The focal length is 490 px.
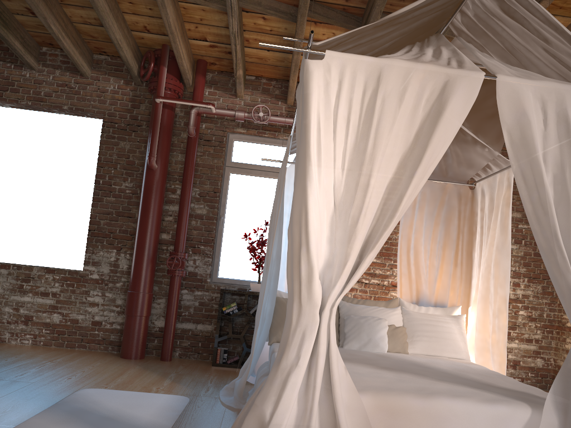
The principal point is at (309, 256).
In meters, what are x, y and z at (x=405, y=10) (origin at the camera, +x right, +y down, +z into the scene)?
(0.45, -1.18, 2.37)

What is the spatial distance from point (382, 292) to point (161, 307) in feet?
8.43

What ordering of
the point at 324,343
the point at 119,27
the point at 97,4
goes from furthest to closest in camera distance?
1. the point at 119,27
2. the point at 97,4
3. the point at 324,343

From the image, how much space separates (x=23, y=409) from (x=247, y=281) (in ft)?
9.55

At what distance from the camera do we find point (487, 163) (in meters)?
4.15

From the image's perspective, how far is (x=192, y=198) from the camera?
5.70 meters

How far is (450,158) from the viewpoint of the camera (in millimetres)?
4332

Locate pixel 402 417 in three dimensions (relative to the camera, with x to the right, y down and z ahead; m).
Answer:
(0.45, 0.78, 2.40)

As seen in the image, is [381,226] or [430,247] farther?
[430,247]

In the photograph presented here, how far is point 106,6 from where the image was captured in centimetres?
433

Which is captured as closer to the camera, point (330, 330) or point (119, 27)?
point (330, 330)

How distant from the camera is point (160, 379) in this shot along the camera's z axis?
4440 millimetres

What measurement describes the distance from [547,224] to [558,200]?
154 millimetres

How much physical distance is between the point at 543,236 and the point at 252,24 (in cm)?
359

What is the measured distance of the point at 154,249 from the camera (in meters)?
5.39

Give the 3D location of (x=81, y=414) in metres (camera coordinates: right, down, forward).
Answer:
(-1.47, 1.02, 3.16)

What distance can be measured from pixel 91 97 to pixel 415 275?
4.17m

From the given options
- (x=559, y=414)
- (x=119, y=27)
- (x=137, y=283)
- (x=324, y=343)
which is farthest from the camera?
(x=137, y=283)

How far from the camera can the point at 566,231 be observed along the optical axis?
7.97 feet

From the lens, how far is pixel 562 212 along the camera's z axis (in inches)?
95.8

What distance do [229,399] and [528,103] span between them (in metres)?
2.93

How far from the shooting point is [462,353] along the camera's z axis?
422cm

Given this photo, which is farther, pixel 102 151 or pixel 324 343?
pixel 102 151
